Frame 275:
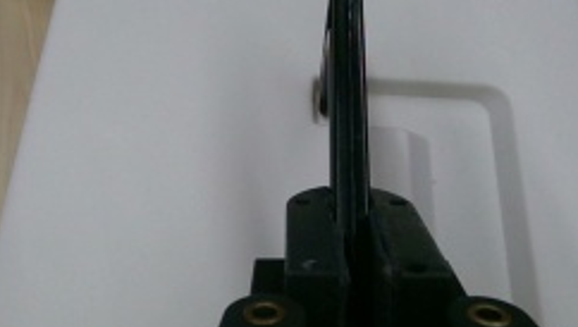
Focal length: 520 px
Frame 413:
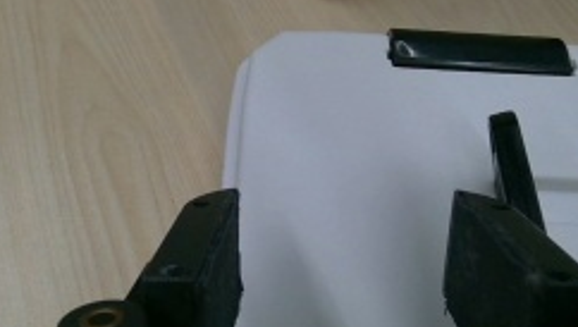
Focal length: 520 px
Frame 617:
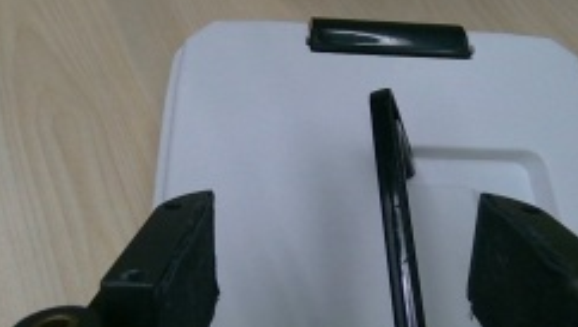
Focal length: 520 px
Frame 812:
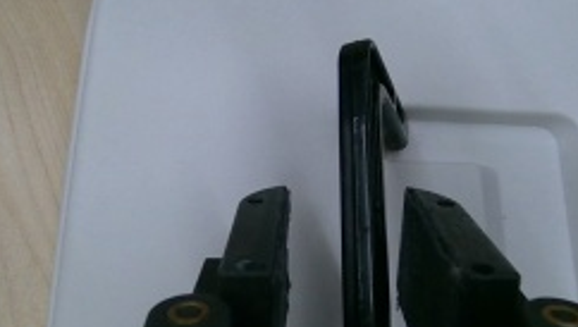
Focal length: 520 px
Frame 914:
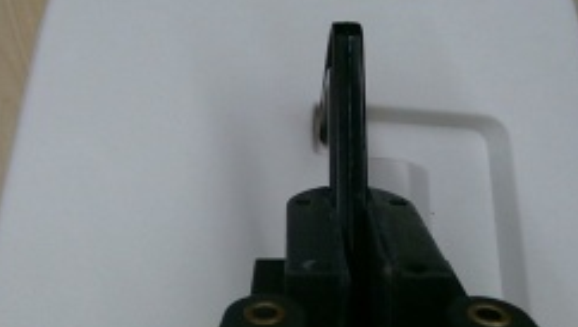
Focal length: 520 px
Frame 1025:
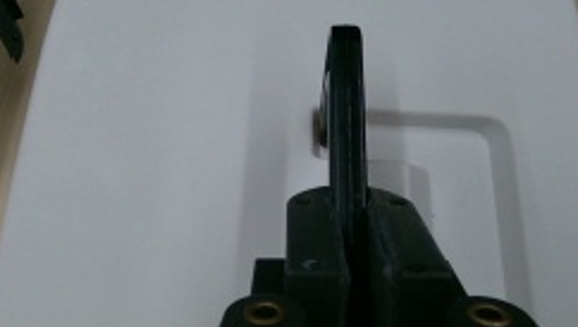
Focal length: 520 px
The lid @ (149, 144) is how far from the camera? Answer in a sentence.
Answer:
The distance from the camera to the lid @ (149, 144) is 0.154 m.
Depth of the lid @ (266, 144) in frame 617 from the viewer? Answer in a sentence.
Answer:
From the lens, the lid @ (266, 144) in frame 617 is about 0.194 m away.
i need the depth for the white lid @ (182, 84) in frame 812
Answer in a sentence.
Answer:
The image puts the white lid @ (182, 84) in frame 812 at a depth of 0.147 m.
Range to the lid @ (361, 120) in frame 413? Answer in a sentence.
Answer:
From the look of it, the lid @ (361, 120) in frame 413 is 0.177 m from the camera.
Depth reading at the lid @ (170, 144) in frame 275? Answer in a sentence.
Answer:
The z-distance from the camera to the lid @ (170, 144) in frame 275 is 0.153 m.
